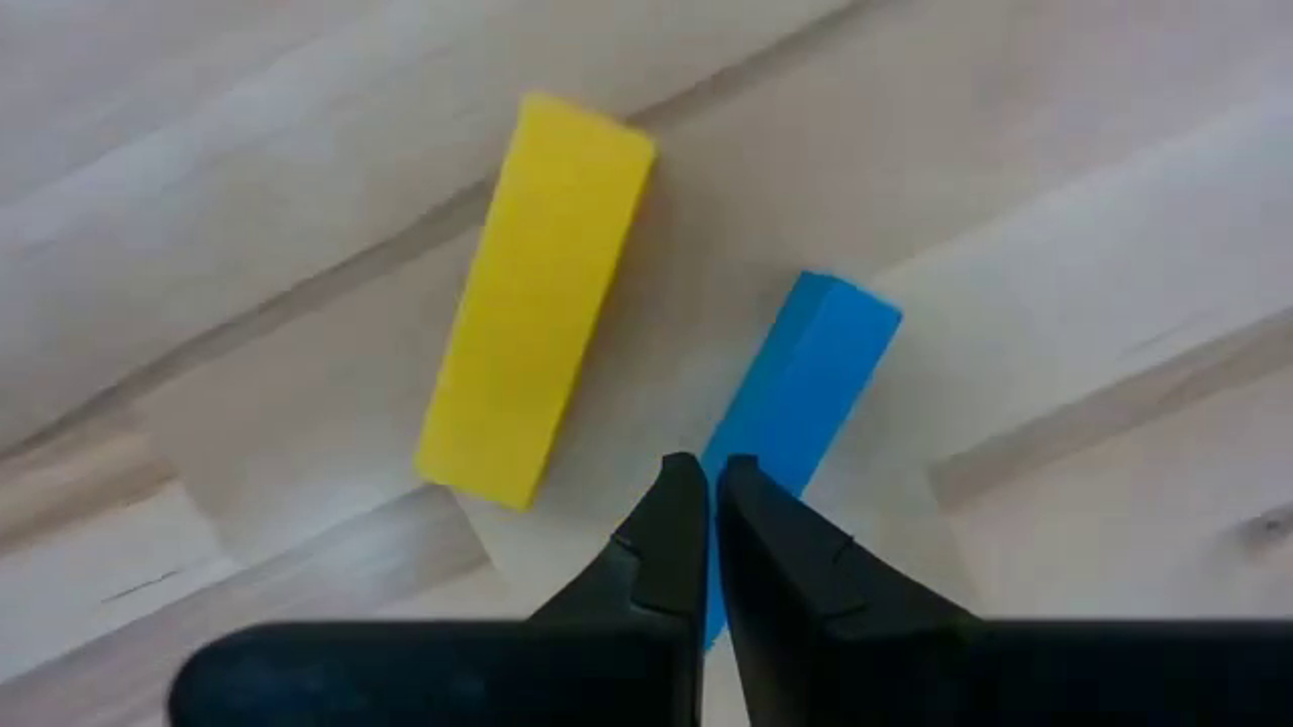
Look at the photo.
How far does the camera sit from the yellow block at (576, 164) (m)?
It's roughly 0.114 meters from the lens.
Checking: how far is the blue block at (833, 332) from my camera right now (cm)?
About 11.5 centimeters.
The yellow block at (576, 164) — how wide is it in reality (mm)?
I'd estimate 24 millimeters.
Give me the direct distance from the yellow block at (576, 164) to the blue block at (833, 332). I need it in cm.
I get 5.3 centimeters.
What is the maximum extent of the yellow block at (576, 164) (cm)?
7.3 centimeters.
